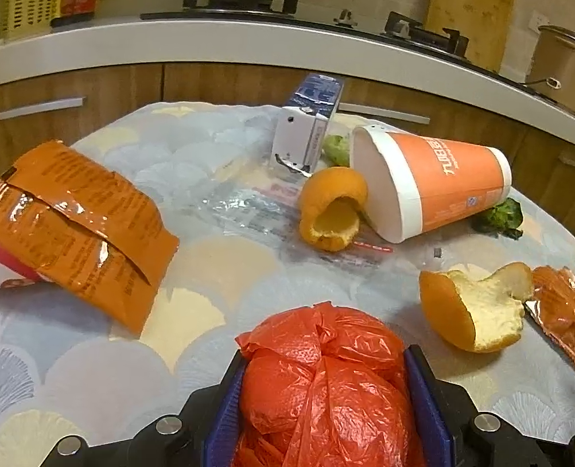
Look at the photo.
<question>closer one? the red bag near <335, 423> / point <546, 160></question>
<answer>the red bag near <335, 423></answer>
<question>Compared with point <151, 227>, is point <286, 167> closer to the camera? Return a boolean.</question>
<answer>false</answer>
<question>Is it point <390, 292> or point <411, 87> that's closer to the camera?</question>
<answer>point <390, 292></answer>
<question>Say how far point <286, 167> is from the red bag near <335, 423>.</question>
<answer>roughly 22.7 cm</answer>
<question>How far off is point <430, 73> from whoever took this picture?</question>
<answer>roughly 42.4 cm</answer>
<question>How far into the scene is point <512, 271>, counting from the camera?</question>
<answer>roughly 18.5 cm</answer>
